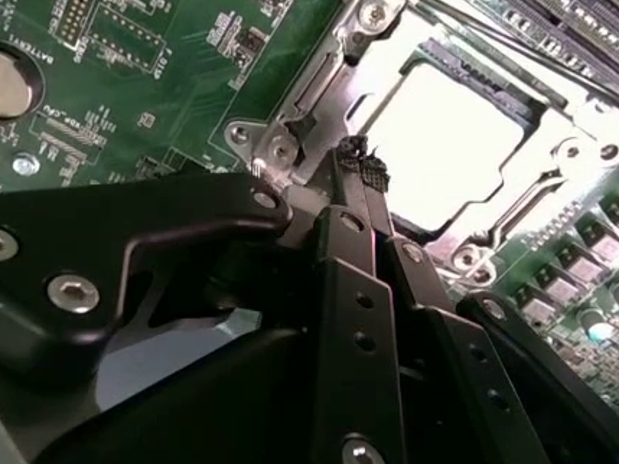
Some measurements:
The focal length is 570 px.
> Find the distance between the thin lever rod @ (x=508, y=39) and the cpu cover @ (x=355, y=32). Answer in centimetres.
4.1 centimetres.
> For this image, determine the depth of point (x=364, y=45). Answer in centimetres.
15.0 centimetres.
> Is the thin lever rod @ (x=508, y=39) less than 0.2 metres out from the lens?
Yes.
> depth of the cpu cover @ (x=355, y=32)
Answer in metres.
0.148 metres.
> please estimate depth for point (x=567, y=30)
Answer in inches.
5.8 inches.
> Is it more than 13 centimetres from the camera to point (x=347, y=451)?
No.
